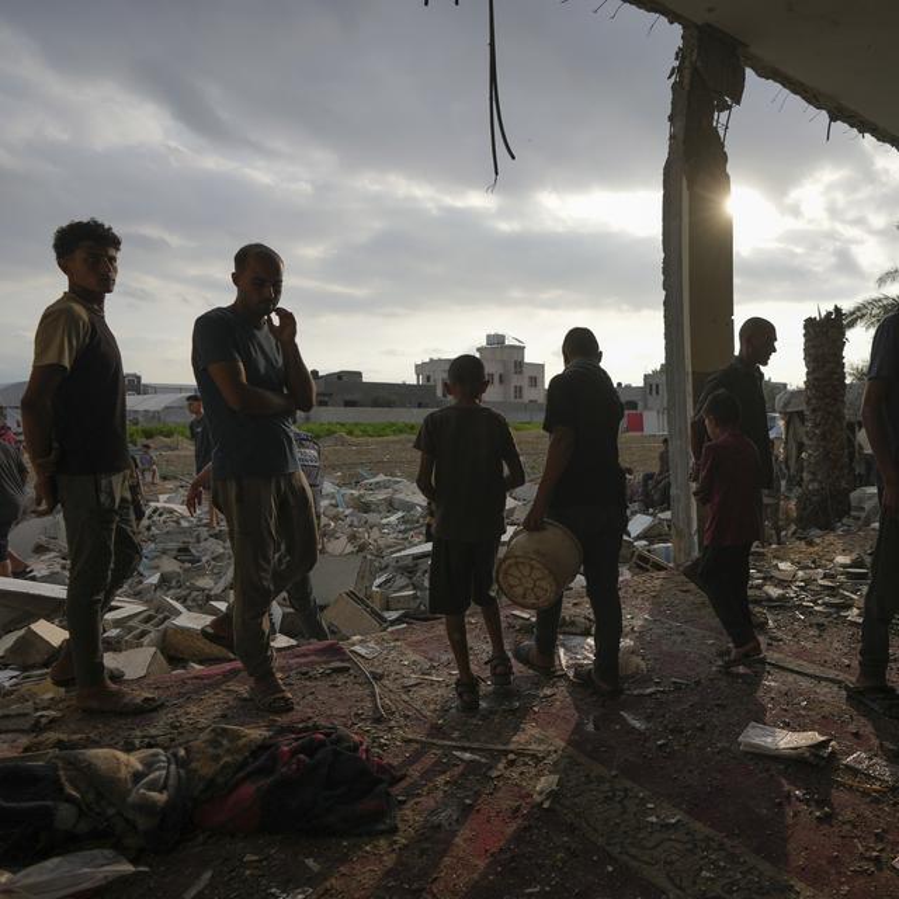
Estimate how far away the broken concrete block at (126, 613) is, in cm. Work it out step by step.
Opposite edges: (104, 626), (142, 602)
Actual span ≈ 35.6 cm
Span in pixels = sqrt((142 - 104)^2 + (626 - 602)^2) = 45 px
Focal length ≈ 690 px
Depth = focal length * actual span / span in pixels = 690 * 35.6 / 45 = 545.9 cm
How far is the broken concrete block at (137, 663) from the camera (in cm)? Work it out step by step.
Opposite edges: (106, 668), (165, 658)
Actual span ≈ 33.8 cm
Span in pixels = sqrt((165 - 106)^2 + (668 - 658)^2) = 60 px
Depth = focal length * actual span / span in pixels = 690 * 33.8 / 60 = 388.7 cm
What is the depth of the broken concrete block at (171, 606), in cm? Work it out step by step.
Opposite edges: (156, 596), (184, 614)
Actual span ≈ 28.2 cm
Span in pixels = sqrt((184 - 156)^2 + (614 - 596)^2) = 33 px
Depth = focal length * actual span / span in pixels = 690 * 28.2 / 33 = 589.6 cm
